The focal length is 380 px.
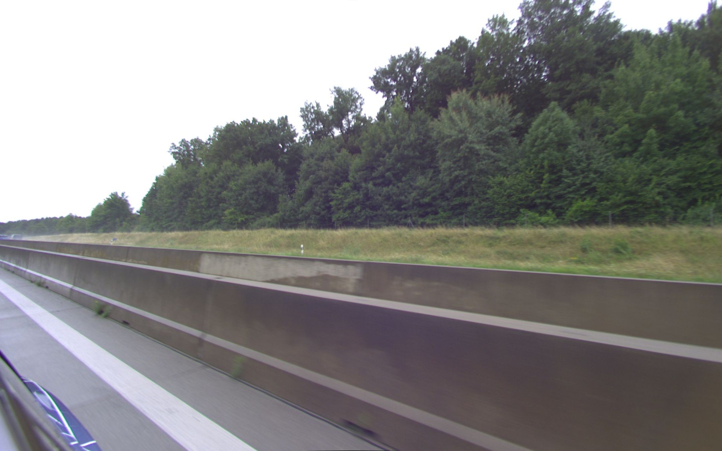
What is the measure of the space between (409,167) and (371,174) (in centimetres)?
642

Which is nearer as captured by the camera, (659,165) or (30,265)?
(30,265)

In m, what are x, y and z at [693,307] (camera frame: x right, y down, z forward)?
(3.41, 0.81, 3.78)

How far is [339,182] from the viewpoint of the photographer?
5368 cm

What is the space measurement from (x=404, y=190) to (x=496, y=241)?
18.4 metres

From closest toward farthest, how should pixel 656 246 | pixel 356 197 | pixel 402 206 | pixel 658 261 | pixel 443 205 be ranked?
pixel 658 261, pixel 656 246, pixel 443 205, pixel 402 206, pixel 356 197

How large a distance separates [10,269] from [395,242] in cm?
2524

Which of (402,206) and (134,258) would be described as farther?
(402,206)

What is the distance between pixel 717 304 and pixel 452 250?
24.9m

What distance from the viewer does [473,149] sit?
3761 cm

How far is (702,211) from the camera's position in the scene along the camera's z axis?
1070 inches

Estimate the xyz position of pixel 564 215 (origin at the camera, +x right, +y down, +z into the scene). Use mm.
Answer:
(18992, -732, 34127)

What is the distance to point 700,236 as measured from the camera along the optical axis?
20.5 metres

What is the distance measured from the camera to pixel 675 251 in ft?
66.3

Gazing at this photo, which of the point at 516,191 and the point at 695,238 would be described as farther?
the point at 516,191

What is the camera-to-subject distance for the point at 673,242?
69.0 feet

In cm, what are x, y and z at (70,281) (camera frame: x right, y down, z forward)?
(-636, 124, 837)

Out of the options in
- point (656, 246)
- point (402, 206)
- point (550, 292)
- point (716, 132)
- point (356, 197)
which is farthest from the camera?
point (356, 197)

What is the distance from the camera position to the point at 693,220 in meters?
27.2

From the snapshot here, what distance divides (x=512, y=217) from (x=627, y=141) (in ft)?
36.7

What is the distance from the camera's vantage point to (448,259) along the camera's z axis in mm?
26354

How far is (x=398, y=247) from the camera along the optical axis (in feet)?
106

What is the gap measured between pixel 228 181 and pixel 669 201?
67523mm
